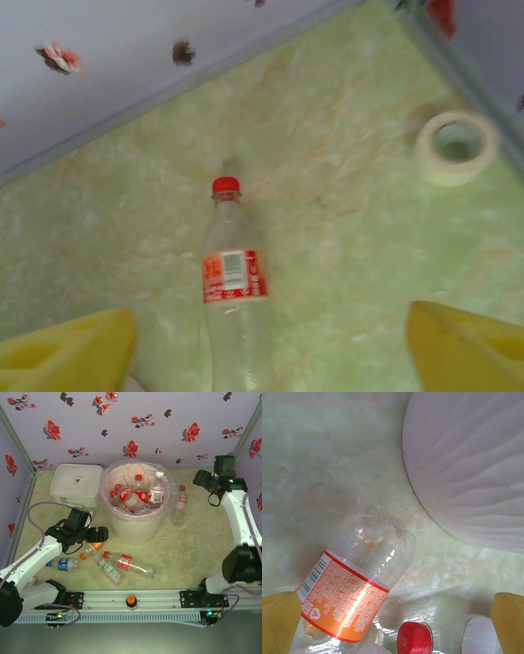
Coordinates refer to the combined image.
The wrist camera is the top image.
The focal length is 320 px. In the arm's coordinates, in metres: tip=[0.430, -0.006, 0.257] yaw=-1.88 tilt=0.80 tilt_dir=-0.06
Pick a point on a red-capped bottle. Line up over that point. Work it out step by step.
Red-capped bottle: pixel (234, 285)
Going straight down, the gripper lands at: (330, 310)
Gap right in the image ≈ -0.078 m
Gap up in the image ≈ 0.022 m
Image right, in the arm's axes = (cos(yaw), sin(yaw)) = (cos(-1.88), sin(-1.88)) = (-0.304, -0.953)
Image up, in the arm's axes = (-sin(yaw), cos(yaw)) = (0.953, -0.304)
Move = gap right × image right + gap up × image up = -0.078 × (-0.304, -0.953) + 0.022 × (0.953, -0.304) = (0.045, 0.068) m
Target = tip + move = (0.430, -0.006) + (0.045, 0.068) = (0.475, 0.062) m
Distance to move = √(0.045² + 0.068²) = 0.082 m
Lined up to begin with (within 0.02 m)? 0.082 ≥ 0.02, so no
